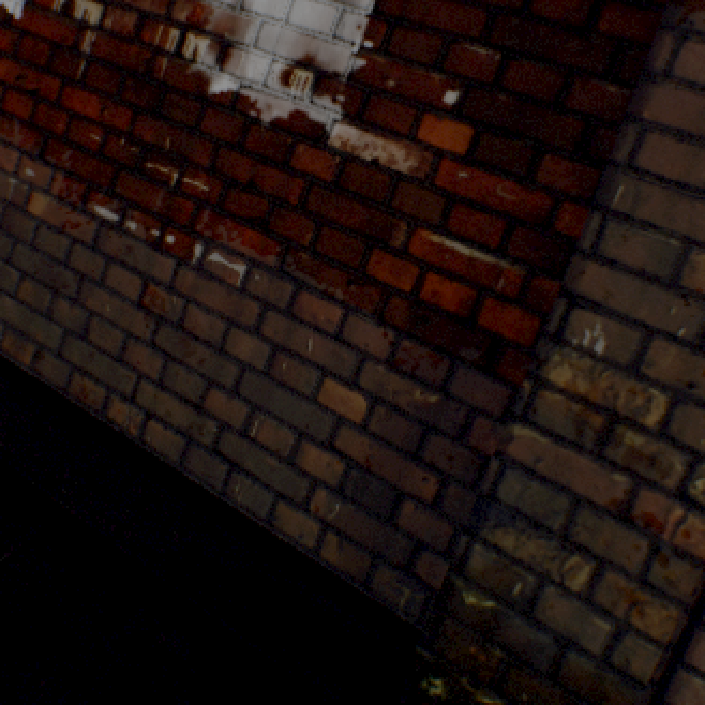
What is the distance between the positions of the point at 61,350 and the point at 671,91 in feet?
6.14

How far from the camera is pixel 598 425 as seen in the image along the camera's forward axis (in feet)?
4.70

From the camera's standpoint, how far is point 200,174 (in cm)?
192

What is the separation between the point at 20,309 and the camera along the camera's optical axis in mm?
2247

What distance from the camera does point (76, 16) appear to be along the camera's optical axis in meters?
2.01

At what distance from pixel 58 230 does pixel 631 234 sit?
170cm

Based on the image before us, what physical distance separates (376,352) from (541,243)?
50 cm

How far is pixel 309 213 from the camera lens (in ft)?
5.92

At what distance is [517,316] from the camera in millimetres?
1643

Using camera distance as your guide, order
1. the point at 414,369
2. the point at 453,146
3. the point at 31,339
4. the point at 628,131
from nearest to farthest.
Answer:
1. the point at 628,131
2. the point at 453,146
3. the point at 414,369
4. the point at 31,339

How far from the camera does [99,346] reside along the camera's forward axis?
7.02 feet

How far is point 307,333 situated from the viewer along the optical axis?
1861mm

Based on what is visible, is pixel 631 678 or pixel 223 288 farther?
pixel 223 288

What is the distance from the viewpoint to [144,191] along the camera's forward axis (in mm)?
1999

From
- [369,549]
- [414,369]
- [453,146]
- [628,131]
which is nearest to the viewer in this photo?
[628,131]

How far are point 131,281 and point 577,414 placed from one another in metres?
1.32

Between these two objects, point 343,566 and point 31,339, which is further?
point 31,339

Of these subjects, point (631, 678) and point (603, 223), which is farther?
point (631, 678)

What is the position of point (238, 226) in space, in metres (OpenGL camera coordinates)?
(-0.32, 0.36, -1.89)

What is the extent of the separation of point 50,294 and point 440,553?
4.63 ft

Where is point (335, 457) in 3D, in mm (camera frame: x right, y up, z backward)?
(-47, -258, -1882)

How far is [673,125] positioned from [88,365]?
176 cm

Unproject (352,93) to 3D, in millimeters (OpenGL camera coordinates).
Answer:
(0, 682, -1709)
